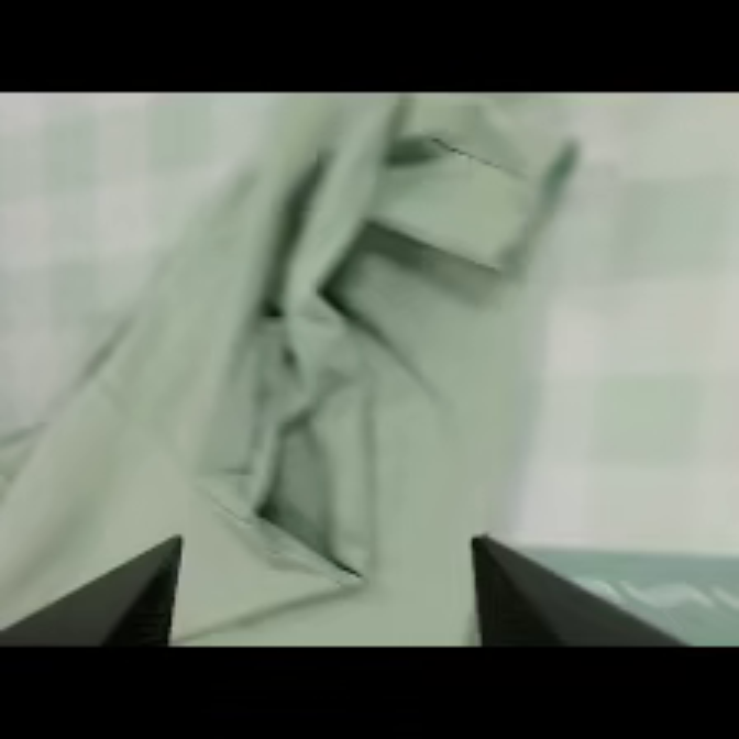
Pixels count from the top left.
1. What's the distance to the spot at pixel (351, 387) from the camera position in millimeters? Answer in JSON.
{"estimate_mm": 364}
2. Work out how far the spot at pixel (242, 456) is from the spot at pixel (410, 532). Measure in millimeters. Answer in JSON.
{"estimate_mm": 95}
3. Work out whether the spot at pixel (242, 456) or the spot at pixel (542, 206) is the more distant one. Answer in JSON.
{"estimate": "spot at pixel (242, 456)"}
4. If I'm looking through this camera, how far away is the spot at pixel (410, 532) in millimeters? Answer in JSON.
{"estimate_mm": 368}
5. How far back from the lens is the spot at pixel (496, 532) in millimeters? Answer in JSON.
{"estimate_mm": 352}
